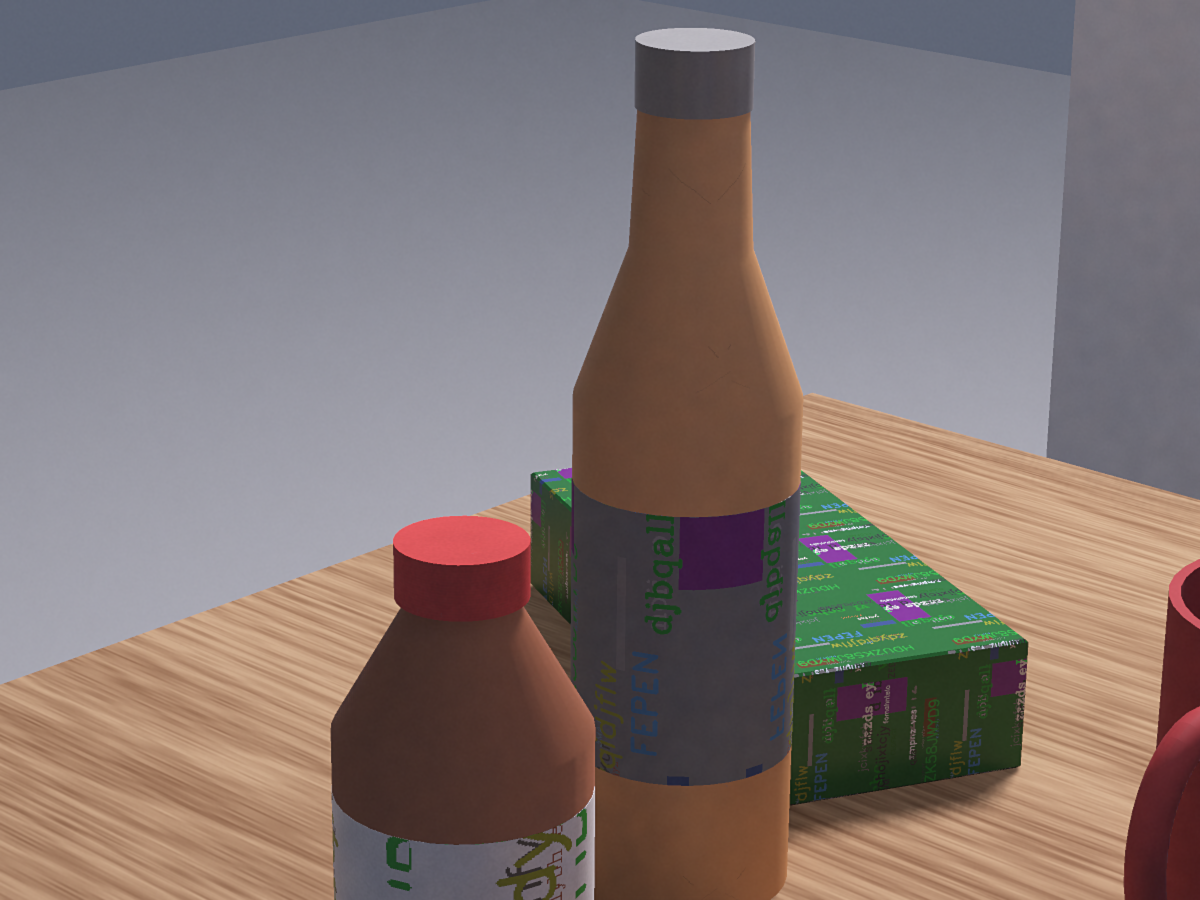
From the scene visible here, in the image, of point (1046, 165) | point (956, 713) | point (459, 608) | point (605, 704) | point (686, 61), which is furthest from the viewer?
point (1046, 165)

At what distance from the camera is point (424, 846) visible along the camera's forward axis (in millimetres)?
621

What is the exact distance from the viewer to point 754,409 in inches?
28.61

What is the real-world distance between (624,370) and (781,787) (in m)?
0.126

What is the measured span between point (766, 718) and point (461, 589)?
165 millimetres

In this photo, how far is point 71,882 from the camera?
785mm

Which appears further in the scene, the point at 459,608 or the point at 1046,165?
the point at 1046,165

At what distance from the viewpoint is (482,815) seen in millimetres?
618

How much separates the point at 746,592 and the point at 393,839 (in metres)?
0.151

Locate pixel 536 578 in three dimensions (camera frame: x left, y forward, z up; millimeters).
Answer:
(22, 985, -44)

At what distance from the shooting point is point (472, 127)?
18.222 ft

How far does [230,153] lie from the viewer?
5334mm

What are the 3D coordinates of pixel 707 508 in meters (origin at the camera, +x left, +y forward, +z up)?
(-0.027, 0.729, -0.015)

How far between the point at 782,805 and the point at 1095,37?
61.4cm

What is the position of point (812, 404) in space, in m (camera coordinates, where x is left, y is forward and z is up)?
(-0.087, 1.181, 0.019)

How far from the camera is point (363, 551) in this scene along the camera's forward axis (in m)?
3.436

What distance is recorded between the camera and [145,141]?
5418mm

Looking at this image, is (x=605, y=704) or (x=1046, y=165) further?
(x=1046, y=165)

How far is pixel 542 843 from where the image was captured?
2.057 ft

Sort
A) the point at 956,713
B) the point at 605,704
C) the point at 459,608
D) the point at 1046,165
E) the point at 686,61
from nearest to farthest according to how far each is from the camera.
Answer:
the point at 459,608, the point at 686,61, the point at 605,704, the point at 956,713, the point at 1046,165

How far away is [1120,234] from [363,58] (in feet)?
16.280

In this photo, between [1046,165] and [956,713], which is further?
[1046,165]

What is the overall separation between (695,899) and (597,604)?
8.5cm
